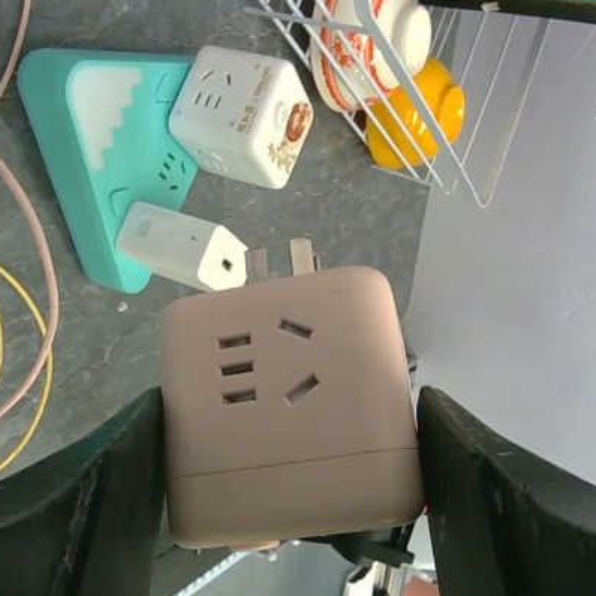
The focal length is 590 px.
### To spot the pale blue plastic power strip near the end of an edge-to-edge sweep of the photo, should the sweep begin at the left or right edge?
right

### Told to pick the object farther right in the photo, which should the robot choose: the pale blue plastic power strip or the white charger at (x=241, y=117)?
the white charger

